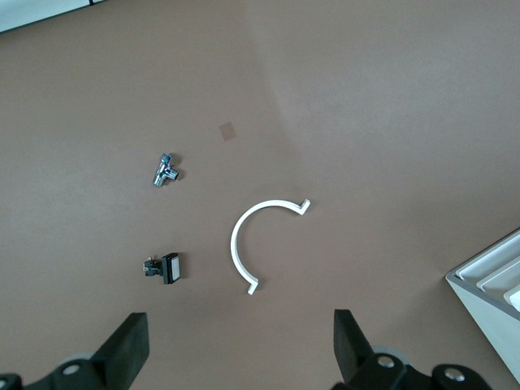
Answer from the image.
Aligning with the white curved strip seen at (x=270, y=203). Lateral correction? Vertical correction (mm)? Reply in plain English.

23 millimeters to the right and 18 millimeters up in the end effector's frame.

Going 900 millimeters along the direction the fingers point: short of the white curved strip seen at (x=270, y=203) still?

nope

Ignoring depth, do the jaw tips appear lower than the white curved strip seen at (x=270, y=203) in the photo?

Yep.

